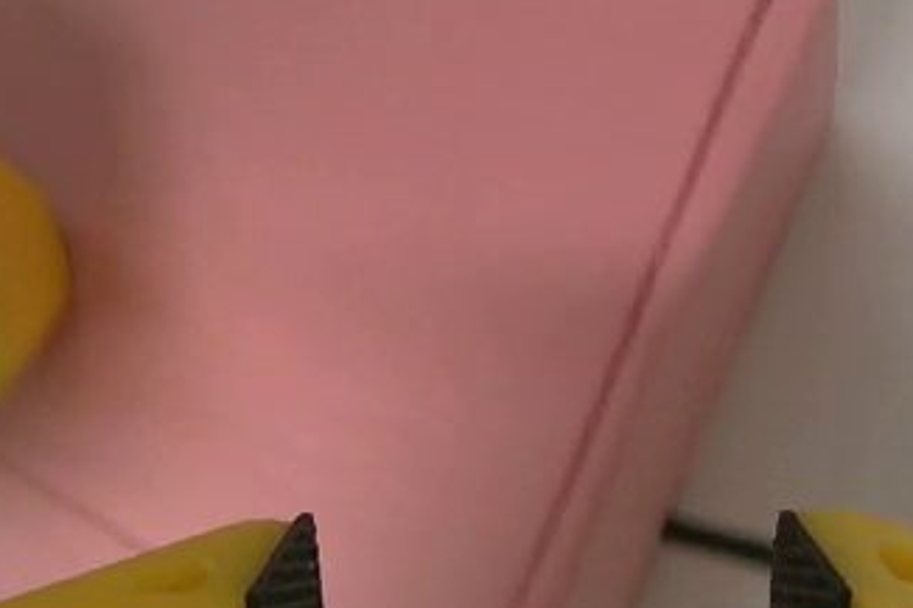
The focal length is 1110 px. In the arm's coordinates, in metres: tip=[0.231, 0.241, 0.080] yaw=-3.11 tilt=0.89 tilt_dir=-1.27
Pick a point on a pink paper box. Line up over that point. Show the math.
Pink paper box: at (418, 155)
Going straight down, the gripper lands at: (707, 588)
Error right in the picture ≈ -0.027 m
Error up in the picture ≈ 0.054 m
Picture right, in the arm's axes = (cos(yaw), sin(yaw)) = (cos(-3.11), sin(-3.11)) = (-1.000, -0.032)
Picture up, in the arm's axes = (-sin(yaw), cos(yaw)) = (0.032, -1.000)
Move = error right × picture right + error up × picture up = -0.027 × (-1.000, -0.032) + 0.054 × (0.032, -1.000) = (0.029, -0.053) m
Target = tip + move = (0.231, 0.241) + (0.029, -0.053) = (0.260, 0.188) m
Distance to move = √(0.029² + (-0.053)²) = 0.060 m
Lined up before the move (within 0.02 m)? 0.060 ≥ 0.02, so no
